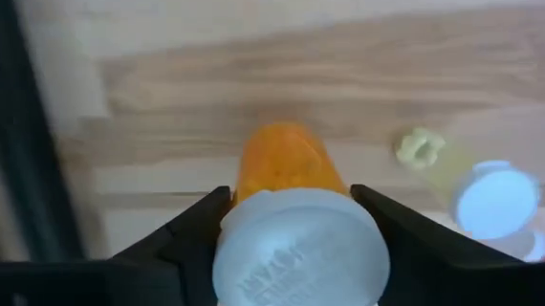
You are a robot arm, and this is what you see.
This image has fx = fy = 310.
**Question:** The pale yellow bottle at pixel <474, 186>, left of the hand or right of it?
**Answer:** right

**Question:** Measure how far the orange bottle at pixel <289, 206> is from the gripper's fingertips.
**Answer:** 43 millimeters

